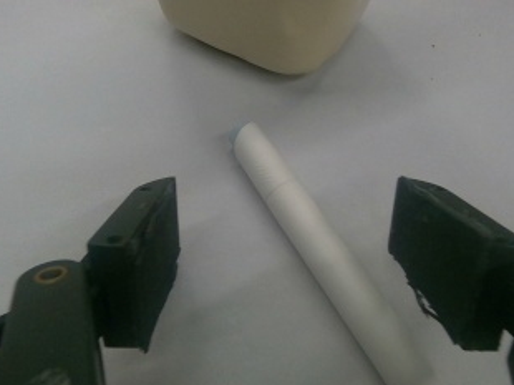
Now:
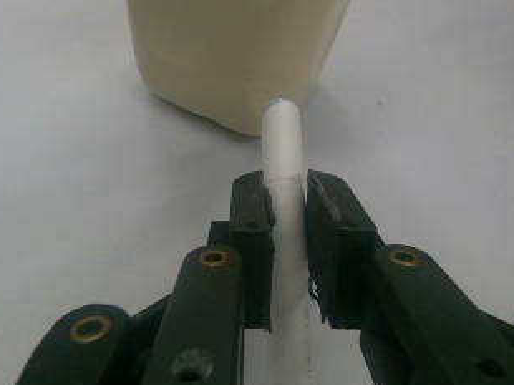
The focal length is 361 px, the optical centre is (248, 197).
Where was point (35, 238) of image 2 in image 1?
[43, 180]
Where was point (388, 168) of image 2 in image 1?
[443, 117]
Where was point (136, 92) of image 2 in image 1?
[157, 29]
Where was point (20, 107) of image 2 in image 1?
[31, 42]
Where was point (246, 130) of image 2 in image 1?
[281, 69]
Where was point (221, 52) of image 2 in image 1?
out of view
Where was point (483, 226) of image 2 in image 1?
out of view
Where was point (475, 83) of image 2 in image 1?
out of view
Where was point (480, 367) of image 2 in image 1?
on the gripper
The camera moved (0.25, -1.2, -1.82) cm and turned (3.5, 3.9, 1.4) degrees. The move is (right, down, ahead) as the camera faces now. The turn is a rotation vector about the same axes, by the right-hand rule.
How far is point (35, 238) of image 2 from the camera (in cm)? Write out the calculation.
In image 1: (43, 180)
Lens distortion: small
Corrected for the turn = (43, 180) rotated by (-3.5, -3.9, -1.4) degrees = (9, 207)
Parallax in y = 207 - 238 = -31 px
Pixels from centre = 207 - 197 = 10 px
Depth = (focal length × move down - pixels from centre × move ahead) / parallax = (361 × (-1.2) - 10 × (-1.82)) / (-31) = (-433.2 - (-18.2)) / (-31) = -415 / (-31) = 13.4 cm
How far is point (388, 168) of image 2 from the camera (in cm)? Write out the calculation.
In image 1: (443, 117)
Lens distortion: small
Corrected for the turn = (443, 117) rotated by (-3.5, -3.9, -1.4) degrees = (409, 138)
Parallax in y = 138 - 168 = -30 px
Pixels from centre = 138 - 197 = -59 px
Depth = (focal length × move down - pixels from centre × move ahead) / parallax = (361 × (-1.2) - (-59) × (-1.82)) / (-30) = (-433.2 - 107.38) / (-30) = -540.58 / (-30) = 18.0 cm
